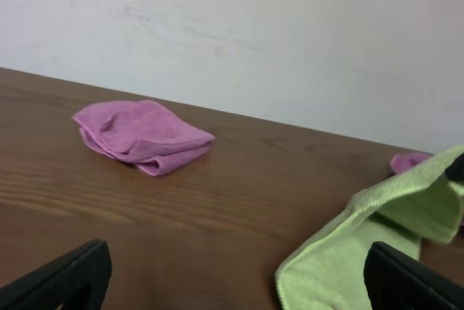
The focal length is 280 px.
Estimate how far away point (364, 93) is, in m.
0.671
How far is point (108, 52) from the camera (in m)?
0.573
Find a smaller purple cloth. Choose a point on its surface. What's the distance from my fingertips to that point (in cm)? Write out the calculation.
Where the fingertips would meet: pixel (232, 254), depth ≈ 9.5 cm
Smaller purple cloth: pixel (170, 142), depth ≈ 40.0 cm
Ahead = object depth − fingertip depth = 40.0 − 9.5 = 30.5 cm
Right of the fingertips ≈ -9.1 cm
Down from the fingertips ≈ -5.2 cm
Distance = √(ahead² + right² + down²) = √(30.5² + (-9.1)² + (-5.2)²) = 32.3 cm
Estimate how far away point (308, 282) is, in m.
0.289
